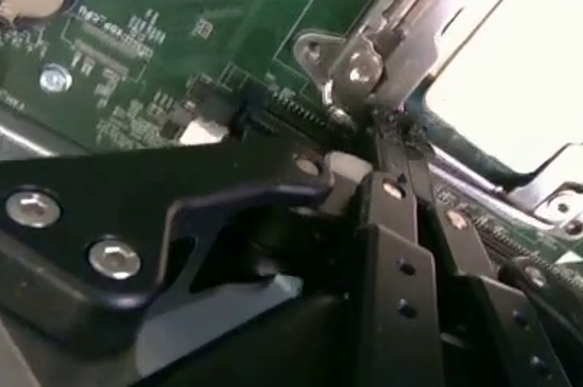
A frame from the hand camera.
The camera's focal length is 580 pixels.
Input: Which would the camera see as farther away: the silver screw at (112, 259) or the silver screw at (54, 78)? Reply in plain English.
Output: The silver screw at (54, 78), I'd say.
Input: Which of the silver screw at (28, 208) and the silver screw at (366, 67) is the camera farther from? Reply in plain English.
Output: I'd go with the silver screw at (366, 67).
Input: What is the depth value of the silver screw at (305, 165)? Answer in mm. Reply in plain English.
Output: I'd say 112 mm.
